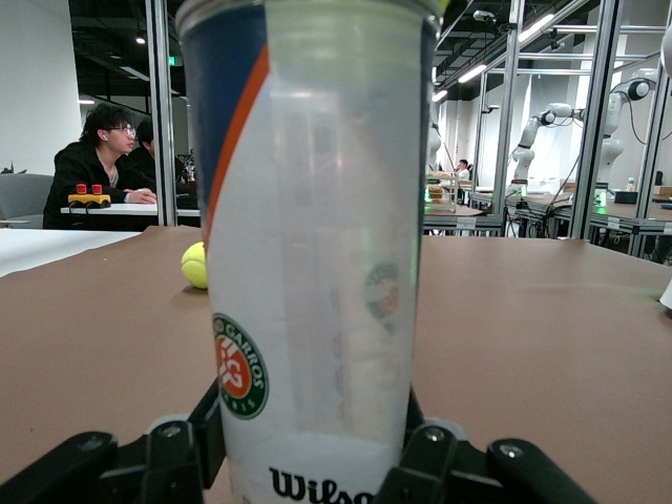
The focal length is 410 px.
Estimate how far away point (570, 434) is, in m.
0.276
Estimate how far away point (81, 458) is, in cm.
10.0
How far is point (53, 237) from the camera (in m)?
1.010
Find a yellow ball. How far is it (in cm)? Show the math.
Position in the image: (194, 270)
Opposite edges: (192, 244), (195, 286)
Size in pixels = √((195 - 192)² + (286 - 244)²) = 42 px
Actual size ≈ 6.0 cm
Distance from the camera = focal length · actual size / size in pixels = 410 · 6.0 / 42 = 58.6 cm
